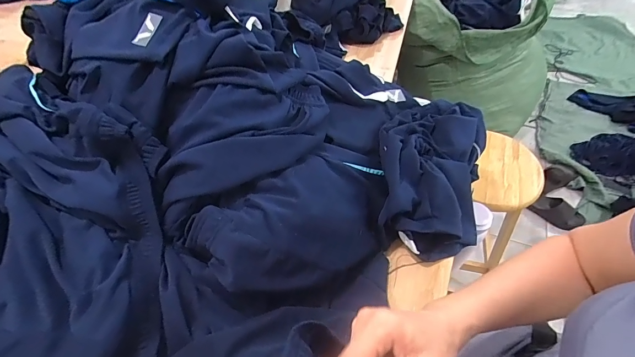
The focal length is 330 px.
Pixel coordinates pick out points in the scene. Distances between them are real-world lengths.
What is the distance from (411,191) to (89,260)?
46.6 centimetres

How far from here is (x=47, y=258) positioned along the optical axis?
41.6cm

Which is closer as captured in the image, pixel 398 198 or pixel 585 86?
pixel 398 198

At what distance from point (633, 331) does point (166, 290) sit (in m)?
0.453

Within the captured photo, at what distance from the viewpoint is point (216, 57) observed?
0.481 m

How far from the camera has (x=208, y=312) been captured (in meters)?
0.435

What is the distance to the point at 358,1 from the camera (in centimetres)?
98.6

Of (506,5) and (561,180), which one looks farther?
(561,180)

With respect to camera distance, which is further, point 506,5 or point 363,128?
point 506,5

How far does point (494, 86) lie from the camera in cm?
150.5

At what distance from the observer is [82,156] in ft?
1.471

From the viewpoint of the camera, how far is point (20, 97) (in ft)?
1.622

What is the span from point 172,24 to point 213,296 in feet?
1.320

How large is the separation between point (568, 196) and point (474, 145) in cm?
113.7

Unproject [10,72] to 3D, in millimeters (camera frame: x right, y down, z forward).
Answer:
(-504, -174, 539)

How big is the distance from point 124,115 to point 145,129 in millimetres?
32

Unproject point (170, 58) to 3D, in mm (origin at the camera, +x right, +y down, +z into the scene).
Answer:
(-219, -179, 489)

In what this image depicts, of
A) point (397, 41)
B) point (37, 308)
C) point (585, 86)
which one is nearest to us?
point (37, 308)

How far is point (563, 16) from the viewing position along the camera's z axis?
2.209 metres

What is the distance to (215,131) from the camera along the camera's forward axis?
0.467 meters

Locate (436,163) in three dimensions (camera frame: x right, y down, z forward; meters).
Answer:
(0.207, -0.026, 0.571)

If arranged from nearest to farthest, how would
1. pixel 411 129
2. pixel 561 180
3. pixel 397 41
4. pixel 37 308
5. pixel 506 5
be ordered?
1. pixel 37 308
2. pixel 411 129
3. pixel 397 41
4. pixel 506 5
5. pixel 561 180

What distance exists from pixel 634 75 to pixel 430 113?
6.558 feet
